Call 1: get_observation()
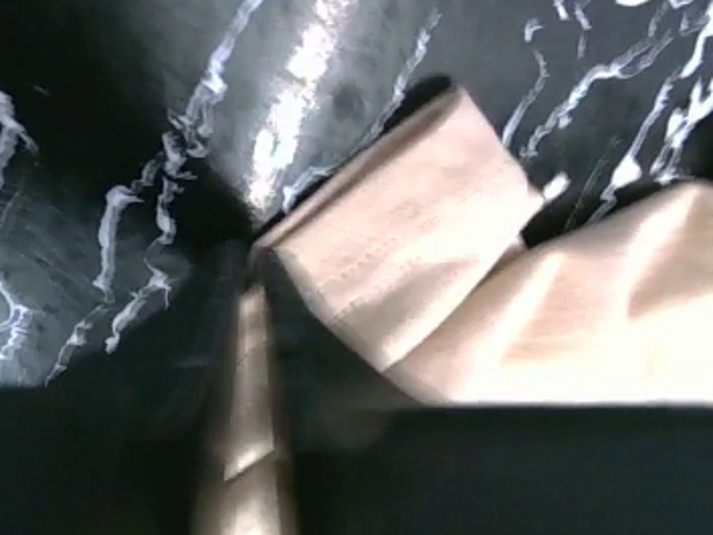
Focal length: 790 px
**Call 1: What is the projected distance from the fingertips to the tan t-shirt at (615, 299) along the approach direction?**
0.6 inches

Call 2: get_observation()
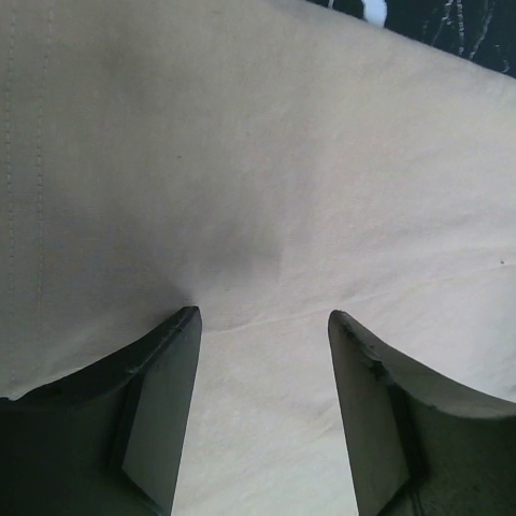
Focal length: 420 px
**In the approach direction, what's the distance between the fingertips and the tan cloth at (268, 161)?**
1.6 inches

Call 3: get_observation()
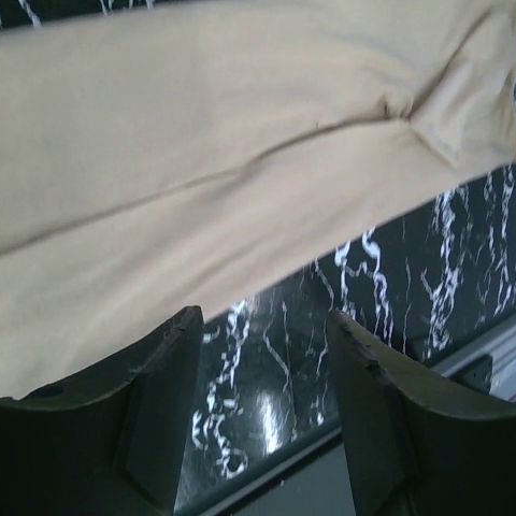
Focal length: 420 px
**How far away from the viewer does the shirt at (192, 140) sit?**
12.1 inches

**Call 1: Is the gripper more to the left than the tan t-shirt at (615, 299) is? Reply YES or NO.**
YES

